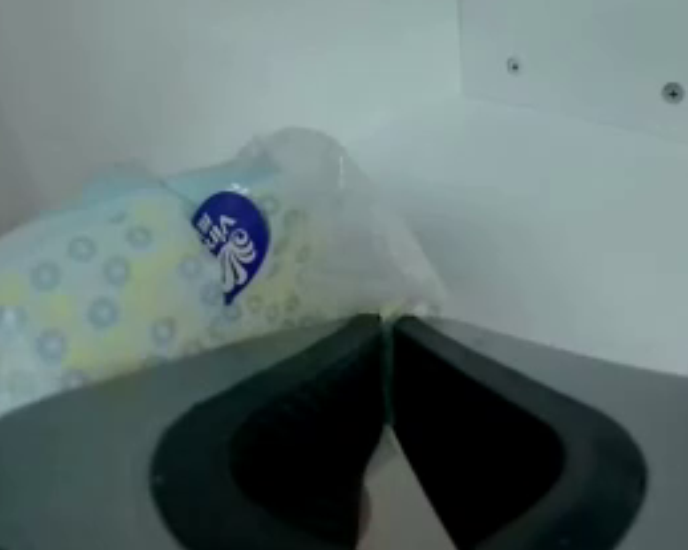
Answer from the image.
**Question:** State how much farther from the camera the surface at (x=490, y=33) is than the surface at (x=120, y=123). (Unit: cm) Answer in JSON.
**Answer:** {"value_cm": 9.4}

**Question:** How far is the surface at (x=181, y=152) from the surface at (x=150, y=54)? (Unit: cm) Answer in JSON.
**Answer:** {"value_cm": 5.7}

**Question:** From the camera's viewpoint, is the surface at (x=644, y=150) closer in than the surface at (x=150, y=54)? Answer in JSON.
**Answer:** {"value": false}

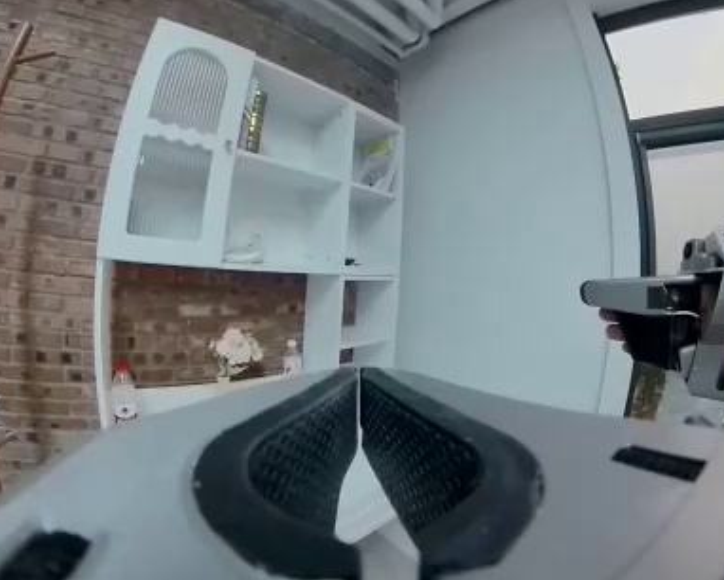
**Question:** State how much farther from the camera the surface at (x=469, y=304) is than the surface at (x=317, y=162). (Unit: cm) Answer in JSON.
**Answer:** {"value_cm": 18.6}

**Question:** How far is the surface at (x=218, y=25) from the surface at (x=438, y=42)? (Unit: cm) Answer in JSON.
**Answer:** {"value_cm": 125.1}

**Question:** From the camera's viewpoint, is the surface at (x=218, y=25) closer in than the surface at (x=209, y=190)? Answer in JSON.
**Answer:** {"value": false}

